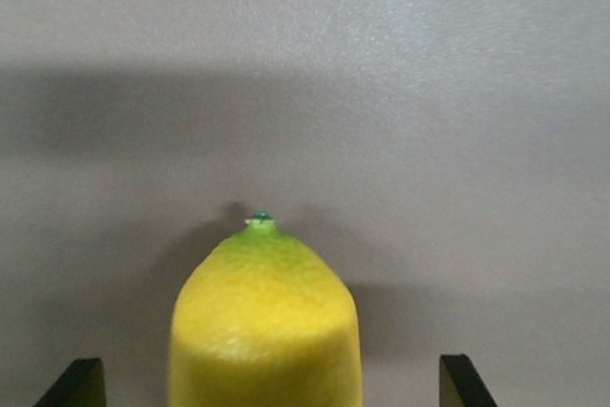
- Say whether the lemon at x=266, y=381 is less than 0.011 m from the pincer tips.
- Nope.
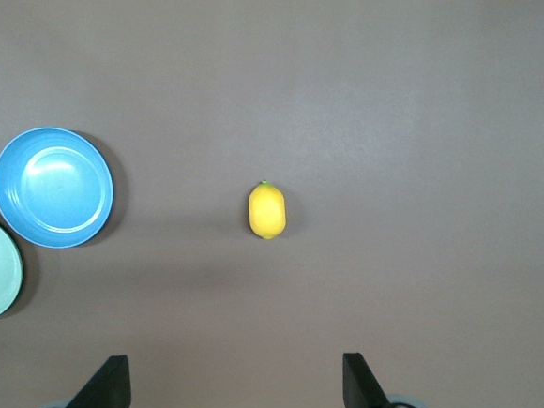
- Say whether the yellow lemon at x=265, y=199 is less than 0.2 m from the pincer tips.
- Nope.
